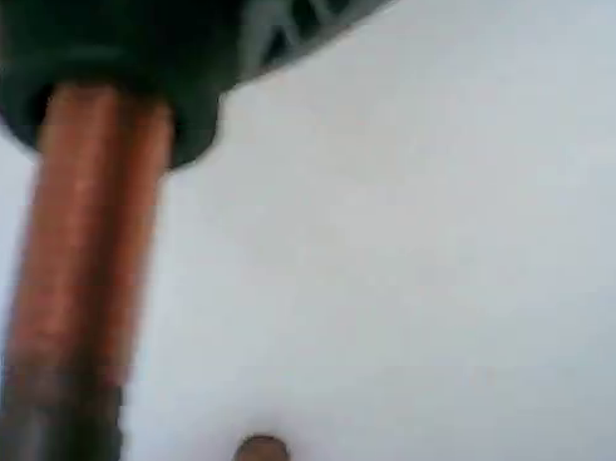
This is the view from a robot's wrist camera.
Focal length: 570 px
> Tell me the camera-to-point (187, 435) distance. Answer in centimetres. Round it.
Approx. 18 cm
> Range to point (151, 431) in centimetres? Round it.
Approx. 18 cm
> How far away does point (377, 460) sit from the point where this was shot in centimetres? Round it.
Approx. 18 cm
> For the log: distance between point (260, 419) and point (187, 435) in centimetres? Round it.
Approx. 2 cm
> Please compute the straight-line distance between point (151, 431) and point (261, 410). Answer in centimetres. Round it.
Approx. 3 cm
